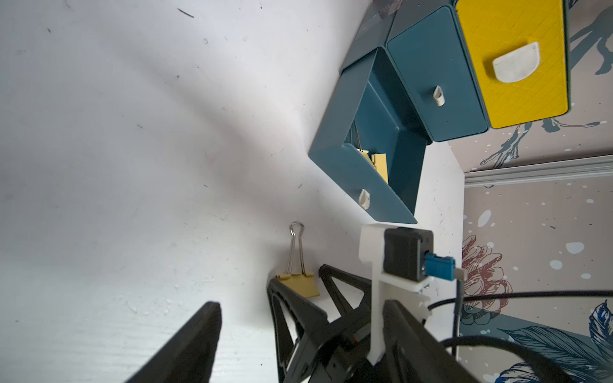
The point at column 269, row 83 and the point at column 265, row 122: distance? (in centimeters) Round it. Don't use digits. Five centimetres.
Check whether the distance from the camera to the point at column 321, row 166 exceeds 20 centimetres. Yes.
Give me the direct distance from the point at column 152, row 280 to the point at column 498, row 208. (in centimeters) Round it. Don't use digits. Ninety-eight centimetres.
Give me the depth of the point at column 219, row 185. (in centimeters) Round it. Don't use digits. Twenty centimetres.
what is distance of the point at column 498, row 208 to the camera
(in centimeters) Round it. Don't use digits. Seventy-four centimetres.
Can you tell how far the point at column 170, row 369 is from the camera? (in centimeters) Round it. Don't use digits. Six centimetres.
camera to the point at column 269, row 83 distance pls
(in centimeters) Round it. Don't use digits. Twenty-five centimetres.
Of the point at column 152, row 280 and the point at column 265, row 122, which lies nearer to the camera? The point at column 152, row 280.
